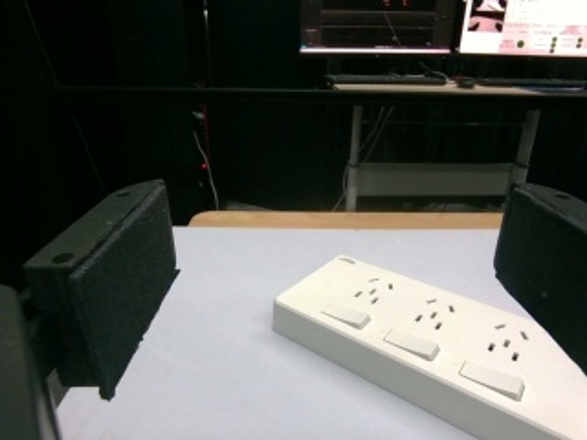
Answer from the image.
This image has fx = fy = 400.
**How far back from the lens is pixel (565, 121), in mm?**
2103 mm

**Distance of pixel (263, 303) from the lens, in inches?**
12.2 in

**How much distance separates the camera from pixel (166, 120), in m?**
1.369 m

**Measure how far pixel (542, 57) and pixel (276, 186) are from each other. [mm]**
1264 mm

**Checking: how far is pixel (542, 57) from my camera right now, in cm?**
148.3 cm

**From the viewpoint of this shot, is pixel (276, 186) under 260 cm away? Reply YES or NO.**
YES

